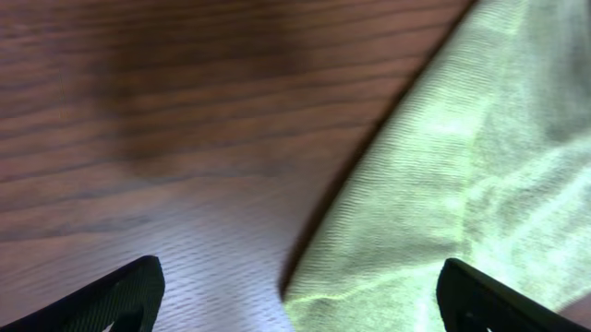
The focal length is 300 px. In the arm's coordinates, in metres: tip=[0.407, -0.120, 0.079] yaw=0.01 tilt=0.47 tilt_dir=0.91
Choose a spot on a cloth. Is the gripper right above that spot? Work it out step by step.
Cloth: at (466, 189)
Spot straight below the gripper: (250, 209)
Error right in the picture: about 0.160 m
Error up in the picture: about 0.007 m
Picture right, in the arm's axes = (cos(yaw), sin(yaw)) = (cos(0.01), sin(0.01)) = (1.000, 0.010)
Picture up, in the arm's axes = (-sin(yaw), cos(yaw)) = (-0.010, 1.000)
Move = error right * picture right + error up * picture up = 0.160 * (1.000, 0.010) + 0.007 * (-0.010, 1.000) = (0.160, 0.009) m
New position = tip + move = (0.407, -0.120) + (0.160, 0.009) = (0.567, -0.111) m
Distance to move = sqrt(0.160^2 + 0.009^2) = 0.160 m
Lined up (within 0.02 m)? 0.160 >= 0.02, so no
